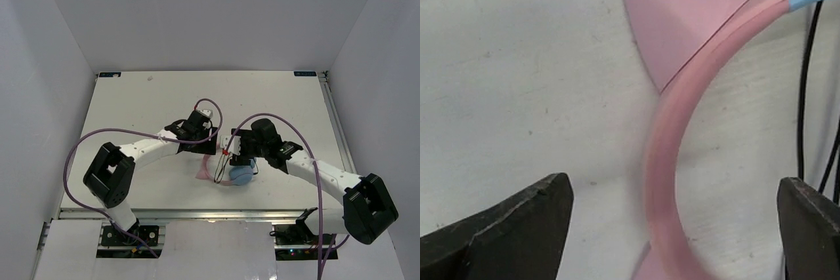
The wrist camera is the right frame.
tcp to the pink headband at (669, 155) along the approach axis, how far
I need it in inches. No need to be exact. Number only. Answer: 1
